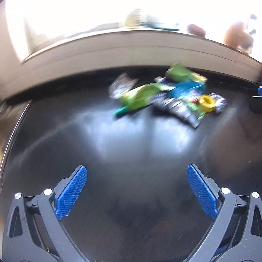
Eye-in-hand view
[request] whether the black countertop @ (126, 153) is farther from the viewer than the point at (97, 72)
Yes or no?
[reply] no
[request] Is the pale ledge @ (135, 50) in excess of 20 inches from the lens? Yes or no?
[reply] no
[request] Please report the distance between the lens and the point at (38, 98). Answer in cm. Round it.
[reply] 40
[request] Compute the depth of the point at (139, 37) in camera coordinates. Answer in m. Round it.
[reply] 0.31
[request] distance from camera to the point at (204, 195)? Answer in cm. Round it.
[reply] 7
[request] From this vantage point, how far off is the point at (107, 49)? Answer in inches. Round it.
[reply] 13
